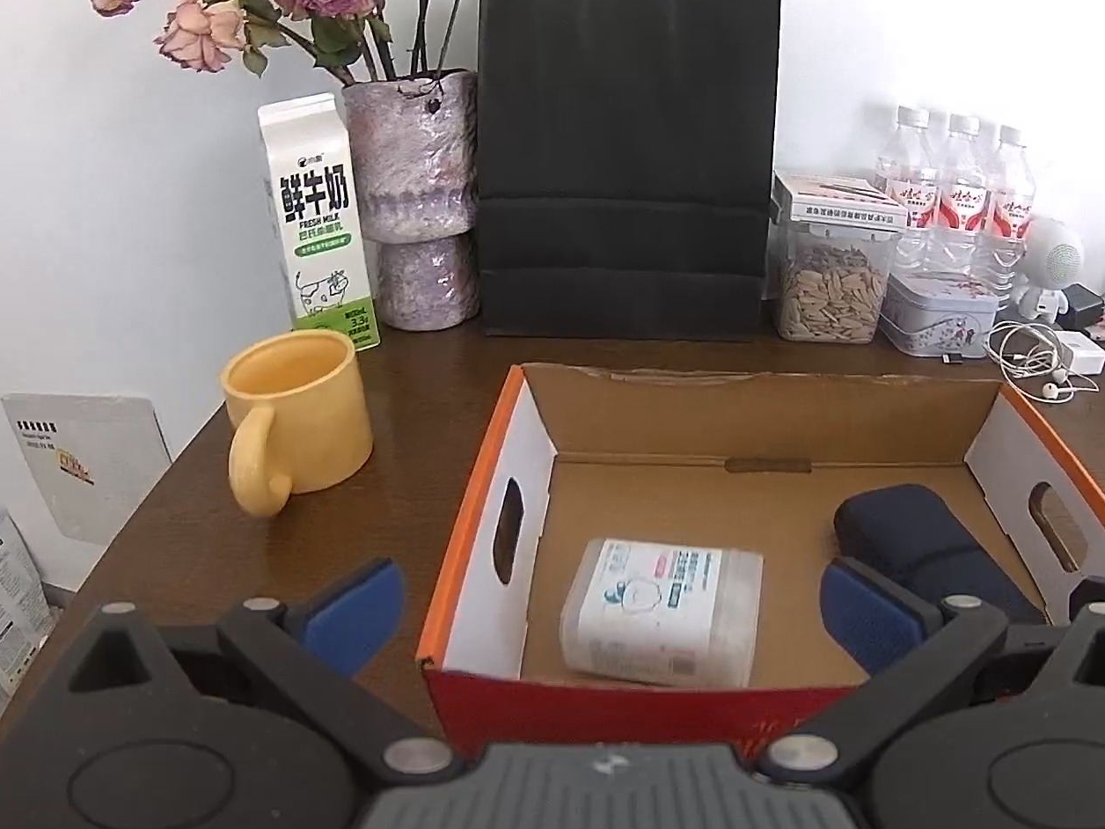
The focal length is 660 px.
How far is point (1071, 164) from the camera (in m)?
0.595
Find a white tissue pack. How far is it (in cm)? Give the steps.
Position in the image: (663, 612)
Opposite edges: (565, 606), (757, 622)
Size in pixels = √((757 − 565)² + (622 − 606)²) = 193 px
Real size ≈ 8.2 cm
Distance = focal length × real size ÷ size in pixels = 660 × 8.2 ÷ 193 = 28.0 cm
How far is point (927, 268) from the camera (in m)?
0.613
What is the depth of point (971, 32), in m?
0.537
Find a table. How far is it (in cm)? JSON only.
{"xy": [406, 378], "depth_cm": 53.0}
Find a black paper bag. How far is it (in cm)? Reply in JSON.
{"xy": [626, 158], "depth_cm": 52.8}
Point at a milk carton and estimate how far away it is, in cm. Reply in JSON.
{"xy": [318, 224], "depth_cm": 50.1}
